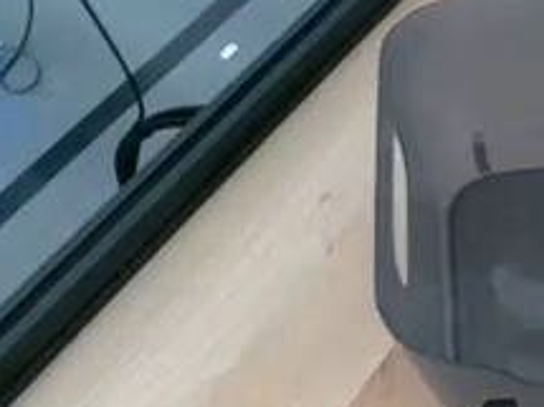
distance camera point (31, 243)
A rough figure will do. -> 164 centimetres
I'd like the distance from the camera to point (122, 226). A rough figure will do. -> 35 centimetres
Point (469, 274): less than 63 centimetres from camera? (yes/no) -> yes
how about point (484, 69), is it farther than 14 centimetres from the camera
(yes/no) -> yes
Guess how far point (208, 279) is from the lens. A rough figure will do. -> 34 centimetres
